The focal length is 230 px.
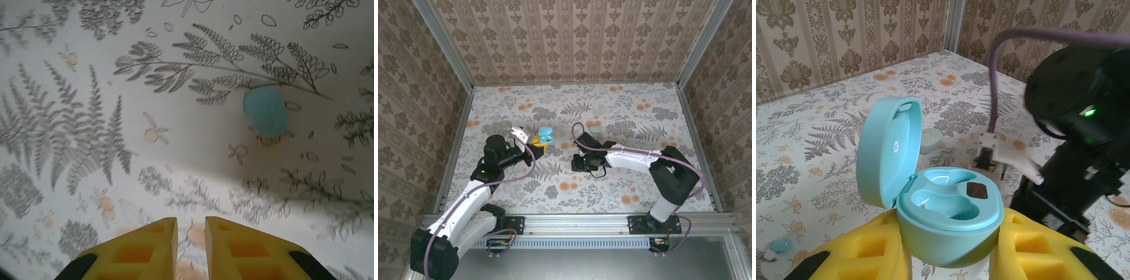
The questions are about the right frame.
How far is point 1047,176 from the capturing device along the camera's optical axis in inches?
8.76

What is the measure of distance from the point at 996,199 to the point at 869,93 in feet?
1.720

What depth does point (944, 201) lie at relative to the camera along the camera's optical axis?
0.283 feet

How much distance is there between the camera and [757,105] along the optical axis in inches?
18.99

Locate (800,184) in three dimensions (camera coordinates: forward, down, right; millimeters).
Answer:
(337, 65, -216)

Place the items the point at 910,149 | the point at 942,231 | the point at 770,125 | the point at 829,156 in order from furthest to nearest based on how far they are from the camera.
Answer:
the point at 770,125, the point at 829,156, the point at 910,149, the point at 942,231

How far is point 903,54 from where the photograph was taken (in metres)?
0.754

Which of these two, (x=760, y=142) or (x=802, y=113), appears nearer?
(x=760, y=142)

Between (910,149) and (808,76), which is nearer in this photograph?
(910,149)

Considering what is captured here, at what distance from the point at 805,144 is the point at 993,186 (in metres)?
0.400

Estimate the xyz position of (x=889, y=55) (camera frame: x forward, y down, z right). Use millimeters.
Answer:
(714, -267, -173)

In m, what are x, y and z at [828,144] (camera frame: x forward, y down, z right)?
(0.405, 0.008, -0.209)

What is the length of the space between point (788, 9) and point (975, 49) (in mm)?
596

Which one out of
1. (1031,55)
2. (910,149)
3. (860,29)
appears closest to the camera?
(910,149)

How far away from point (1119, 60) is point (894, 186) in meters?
0.154

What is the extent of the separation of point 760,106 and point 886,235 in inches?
21.11

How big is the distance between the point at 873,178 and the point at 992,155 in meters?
0.182

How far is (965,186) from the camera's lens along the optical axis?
0.094m

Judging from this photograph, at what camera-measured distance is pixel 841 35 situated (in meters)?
0.560

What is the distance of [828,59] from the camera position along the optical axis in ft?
1.853

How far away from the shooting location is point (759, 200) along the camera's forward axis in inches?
12.13

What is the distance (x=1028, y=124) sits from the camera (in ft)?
1.796

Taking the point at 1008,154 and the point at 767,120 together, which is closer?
the point at 1008,154
